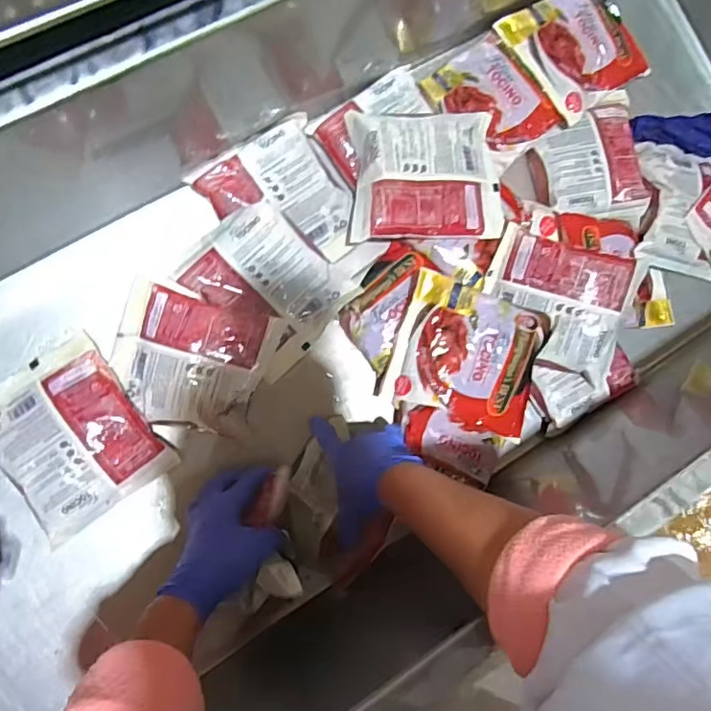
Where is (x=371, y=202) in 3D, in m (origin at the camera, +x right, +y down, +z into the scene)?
(0.017, -0.163, 0.583)

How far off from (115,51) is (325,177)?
263mm

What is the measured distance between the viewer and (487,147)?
2.044 ft

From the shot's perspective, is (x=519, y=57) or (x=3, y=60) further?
(x=519, y=57)

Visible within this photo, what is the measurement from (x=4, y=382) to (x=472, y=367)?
1.576ft

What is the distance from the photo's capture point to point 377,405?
62.9 centimetres

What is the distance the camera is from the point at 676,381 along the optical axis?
66.8 centimetres

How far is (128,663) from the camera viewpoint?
36.2 centimetres

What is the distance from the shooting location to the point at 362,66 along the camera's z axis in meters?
0.607

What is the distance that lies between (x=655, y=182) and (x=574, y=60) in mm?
173

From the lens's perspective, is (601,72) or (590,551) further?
(601,72)

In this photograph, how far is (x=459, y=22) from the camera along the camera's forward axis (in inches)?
24.99

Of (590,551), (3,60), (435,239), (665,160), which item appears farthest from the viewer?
(665,160)

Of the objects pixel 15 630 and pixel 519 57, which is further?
pixel 519 57

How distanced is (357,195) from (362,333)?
0.151m

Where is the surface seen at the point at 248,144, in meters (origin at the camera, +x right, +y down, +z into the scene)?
(-0.112, -0.221, 0.573)

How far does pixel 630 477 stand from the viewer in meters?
0.605

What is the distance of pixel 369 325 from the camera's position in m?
0.606

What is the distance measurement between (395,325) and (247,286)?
6.48 inches

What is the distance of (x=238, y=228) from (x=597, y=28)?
496 mm

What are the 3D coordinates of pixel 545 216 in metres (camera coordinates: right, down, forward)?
(0.218, -0.159, 0.625)

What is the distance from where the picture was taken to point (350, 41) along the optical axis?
0.599m

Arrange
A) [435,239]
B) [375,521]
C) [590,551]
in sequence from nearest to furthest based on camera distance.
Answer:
[590,551] < [375,521] < [435,239]
